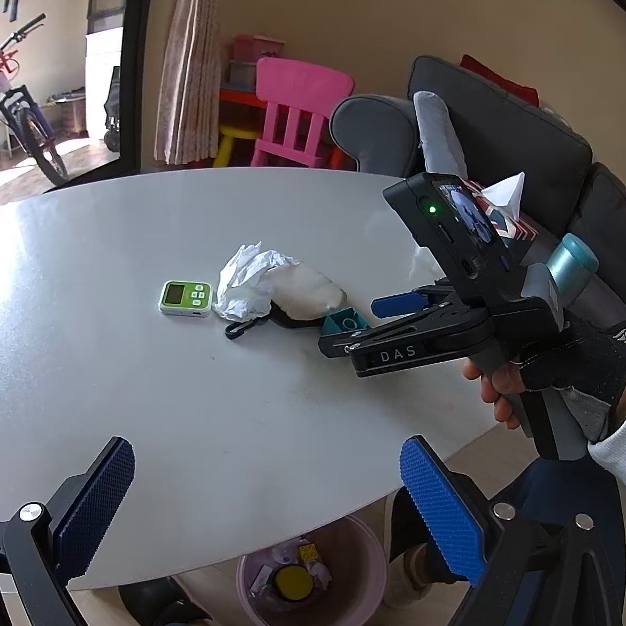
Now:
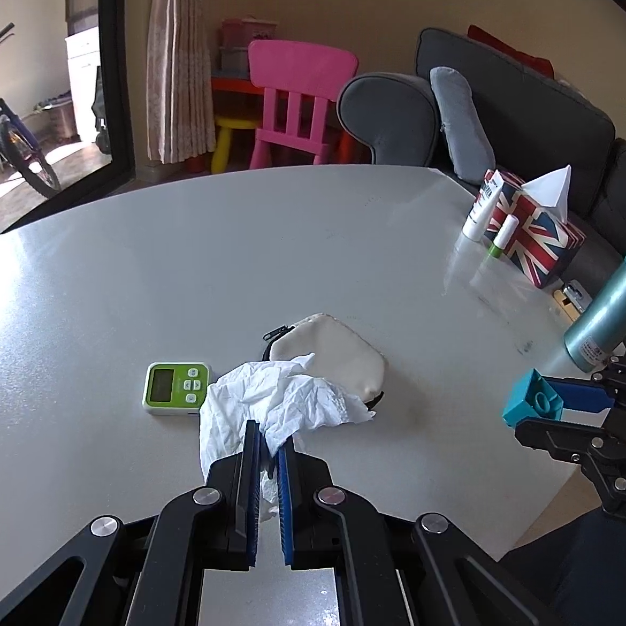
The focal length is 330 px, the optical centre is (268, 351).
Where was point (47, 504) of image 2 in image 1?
[68, 374]
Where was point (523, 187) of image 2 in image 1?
[481, 191]
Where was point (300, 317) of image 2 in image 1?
hidden
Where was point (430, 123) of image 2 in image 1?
[410, 140]
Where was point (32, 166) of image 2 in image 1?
[45, 153]
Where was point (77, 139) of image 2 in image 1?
[85, 135]
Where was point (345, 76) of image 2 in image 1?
[341, 96]
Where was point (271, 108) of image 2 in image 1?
[272, 121]
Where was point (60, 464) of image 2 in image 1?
[84, 345]
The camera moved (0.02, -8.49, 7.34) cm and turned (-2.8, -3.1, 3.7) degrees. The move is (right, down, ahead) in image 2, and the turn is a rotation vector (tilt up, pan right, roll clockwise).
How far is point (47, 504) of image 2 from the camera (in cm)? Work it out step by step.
Same point in image 1: (68, 374)
Lens distortion: too large to triangulate
Estimated depth ≈ 16.6 cm
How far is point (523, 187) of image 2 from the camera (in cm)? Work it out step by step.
Same point in image 1: (481, 191)
Lens distortion: too large to triangulate
Estimated depth ≈ 34.8 cm
